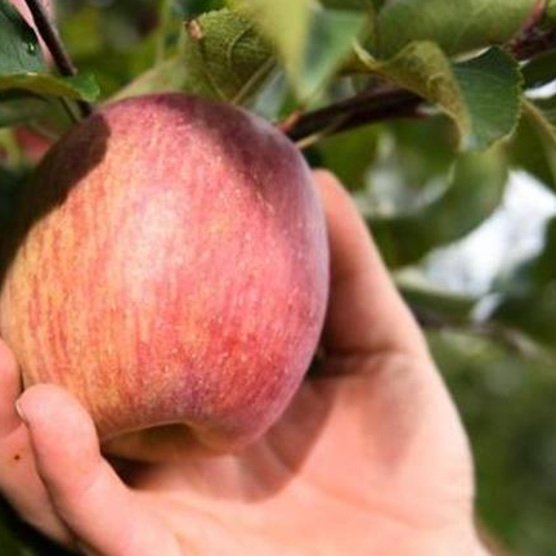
- Looking at this photo, what's the depth of the apple at (170,276) in inches? Tell me briefly.
- I'd estimate 16.2 inches.
- Can you measure the apple at (170,276) to the surface at (86,278) in inches? Tell me briefly.
- 0.8 inches or so.
- Which is at a greater distance from the camera, the surface at (385,382) or the surface at (237,233)? Tell me briefly.
- The surface at (385,382) is the more distant one.
- Depth reading at the surface at (86,278) in inches? Tell me briefly.
- 16.4 inches, roughly.
- I'd like the distance from the camera to the surface at (359,552). Report lengths in inches. Tell me briefly.
- Around 21.9 inches.
- how far apart the surface at (359,552) and the surface at (385,382)
Report lengths in inches. Tell me briefly.
- Around 2.1 inches.
